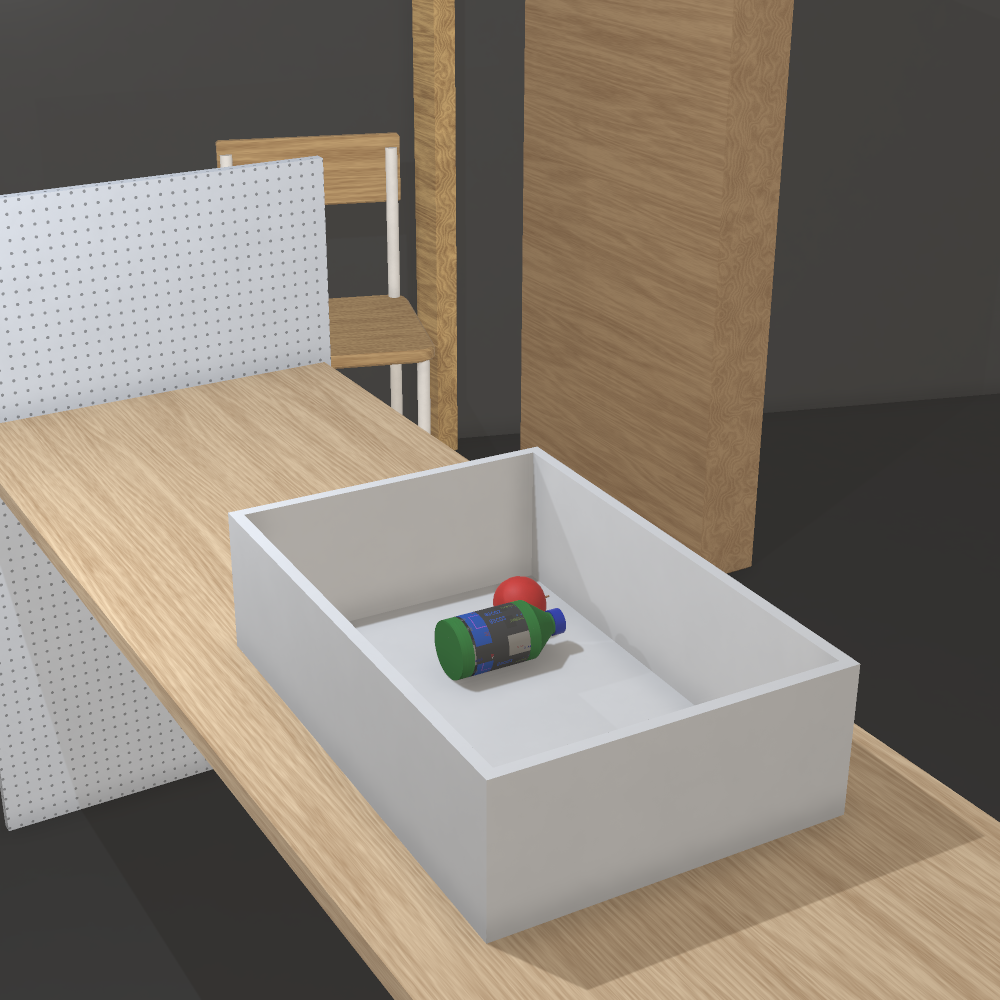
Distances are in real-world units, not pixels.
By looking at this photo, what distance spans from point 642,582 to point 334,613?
384mm

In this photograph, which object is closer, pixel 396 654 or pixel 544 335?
pixel 396 654

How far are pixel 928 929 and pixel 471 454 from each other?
9.566 feet

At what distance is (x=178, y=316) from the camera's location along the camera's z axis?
2648mm

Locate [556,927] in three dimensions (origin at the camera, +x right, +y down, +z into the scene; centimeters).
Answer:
(5.0, 37.9, 148.2)

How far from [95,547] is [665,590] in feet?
2.581

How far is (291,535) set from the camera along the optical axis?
1902 millimetres

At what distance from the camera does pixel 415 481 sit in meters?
1.958

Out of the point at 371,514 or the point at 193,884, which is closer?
the point at 371,514

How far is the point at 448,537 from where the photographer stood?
2.012 metres

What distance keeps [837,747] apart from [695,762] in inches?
6.75

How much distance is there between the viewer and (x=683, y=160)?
11.132 feet

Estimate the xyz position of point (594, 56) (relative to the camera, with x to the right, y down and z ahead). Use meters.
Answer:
(0.203, -0.951, 3.586)

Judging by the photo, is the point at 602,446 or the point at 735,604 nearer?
the point at 735,604

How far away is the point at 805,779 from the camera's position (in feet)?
5.220

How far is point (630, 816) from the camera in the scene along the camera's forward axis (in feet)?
4.893

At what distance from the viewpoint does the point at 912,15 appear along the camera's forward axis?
4222mm
